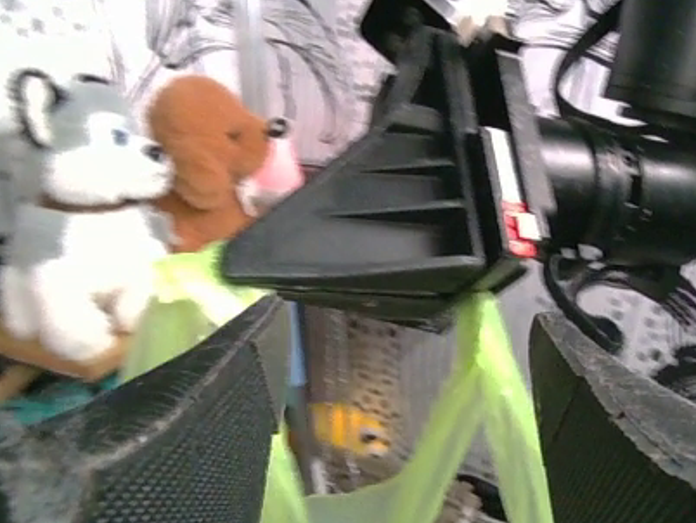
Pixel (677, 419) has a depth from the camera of 0.084 meters.
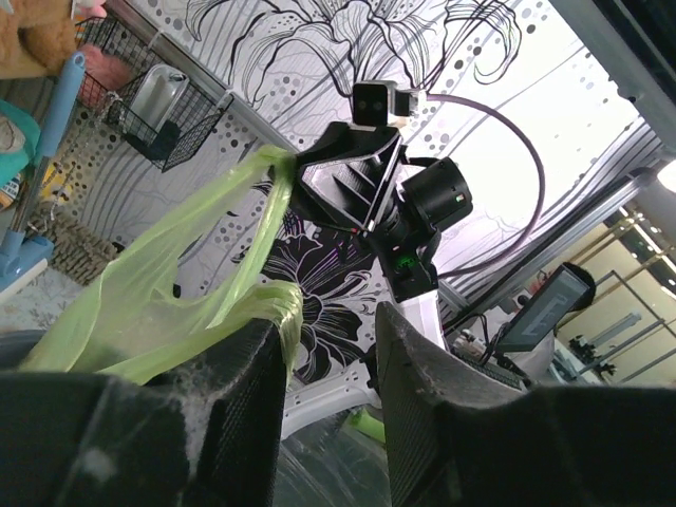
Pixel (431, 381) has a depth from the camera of 0.075 meters.
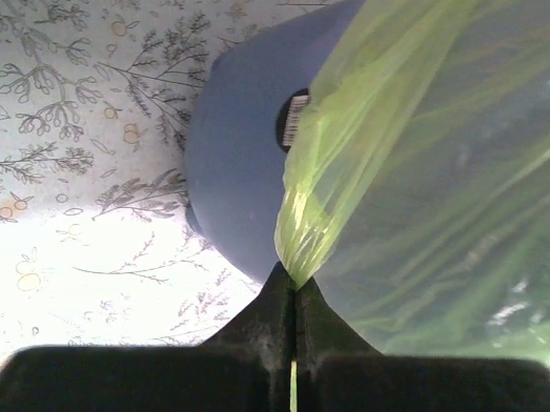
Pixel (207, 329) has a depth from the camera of 0.364 meters.
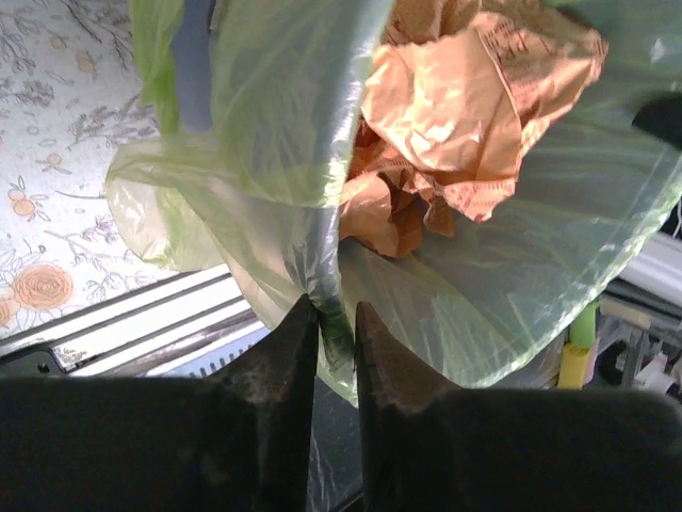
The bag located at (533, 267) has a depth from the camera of 0.227 meters.
